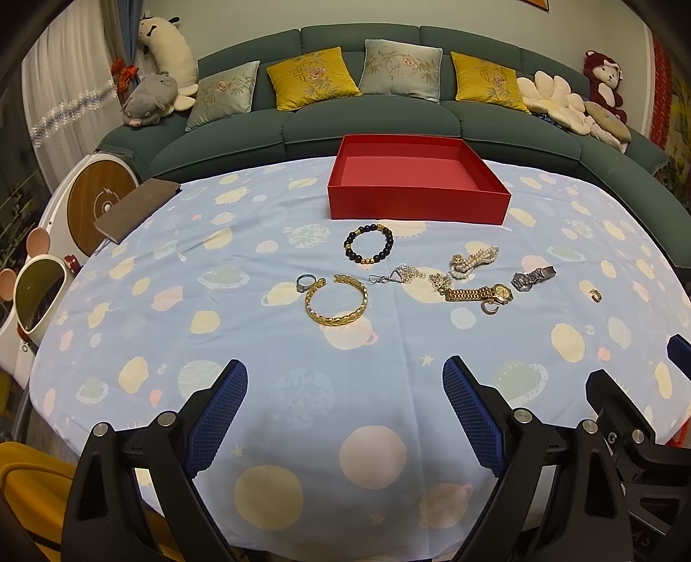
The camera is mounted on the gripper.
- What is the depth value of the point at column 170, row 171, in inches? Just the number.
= 37.2
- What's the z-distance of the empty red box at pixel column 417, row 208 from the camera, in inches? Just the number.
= 12.5
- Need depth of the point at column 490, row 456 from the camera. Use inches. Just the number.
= 2.5
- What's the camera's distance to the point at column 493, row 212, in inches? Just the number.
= 12.1
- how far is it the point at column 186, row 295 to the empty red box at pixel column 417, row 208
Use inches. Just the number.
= 11.8
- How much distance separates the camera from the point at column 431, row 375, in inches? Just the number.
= 7.7
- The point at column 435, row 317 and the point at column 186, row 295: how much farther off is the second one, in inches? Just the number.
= 1.6
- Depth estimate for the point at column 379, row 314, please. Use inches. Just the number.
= 9.5
